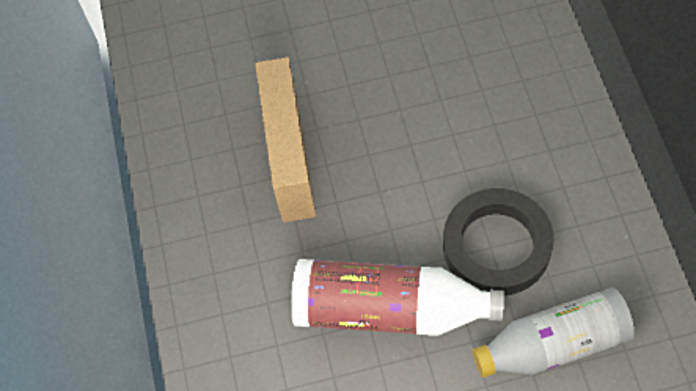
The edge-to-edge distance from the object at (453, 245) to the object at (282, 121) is 13.9 centimetres.
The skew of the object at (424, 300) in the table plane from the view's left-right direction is 6°.
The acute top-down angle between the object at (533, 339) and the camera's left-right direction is 18°.
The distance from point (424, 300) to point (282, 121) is 24.5 centimetres.
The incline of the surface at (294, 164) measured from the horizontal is 0°.
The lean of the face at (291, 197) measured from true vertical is 0°.
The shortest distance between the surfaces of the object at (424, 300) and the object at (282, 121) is 6.6 centimetres.
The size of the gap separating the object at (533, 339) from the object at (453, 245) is 3.8 centimetres.
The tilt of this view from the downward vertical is 29°.
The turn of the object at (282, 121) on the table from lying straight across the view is 81°.
